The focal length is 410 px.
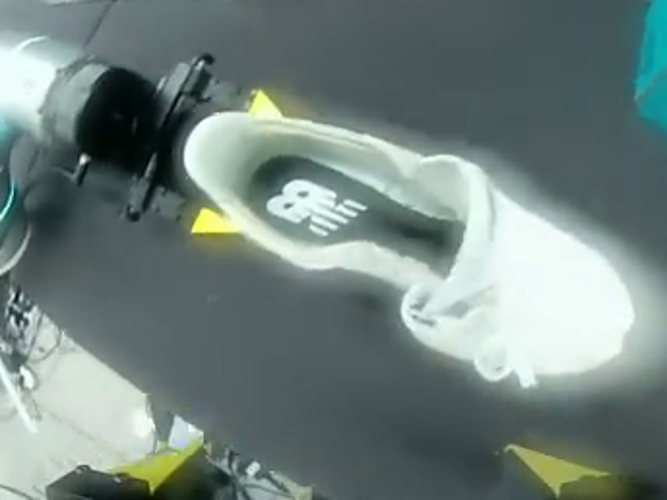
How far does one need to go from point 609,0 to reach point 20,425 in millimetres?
2272

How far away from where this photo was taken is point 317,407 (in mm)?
297

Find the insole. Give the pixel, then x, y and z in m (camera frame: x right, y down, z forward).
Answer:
[315, 200], at (-0.012, -0.032, 0.267)

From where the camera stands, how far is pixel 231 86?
0.284m

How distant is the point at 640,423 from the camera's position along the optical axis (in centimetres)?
23.8

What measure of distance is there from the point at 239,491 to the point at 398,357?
935mm

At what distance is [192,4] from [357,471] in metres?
0.474

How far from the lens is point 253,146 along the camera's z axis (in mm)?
247

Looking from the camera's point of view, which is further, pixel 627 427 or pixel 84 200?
pixel 84 200

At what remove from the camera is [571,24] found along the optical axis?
0.277m

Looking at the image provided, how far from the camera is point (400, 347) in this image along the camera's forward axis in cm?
28.8

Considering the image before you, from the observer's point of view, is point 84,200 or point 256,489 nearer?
point 84,200

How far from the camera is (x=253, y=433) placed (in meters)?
0.308

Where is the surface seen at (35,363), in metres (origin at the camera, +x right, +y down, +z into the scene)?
(-1.257, 0.417, 1.333)

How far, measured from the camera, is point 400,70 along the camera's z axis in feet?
1.002

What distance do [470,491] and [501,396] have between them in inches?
3.25

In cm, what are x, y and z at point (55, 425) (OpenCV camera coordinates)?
(-117.7, 67.1, 129.7)

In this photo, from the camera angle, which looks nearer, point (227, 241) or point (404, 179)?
point (404, 179)
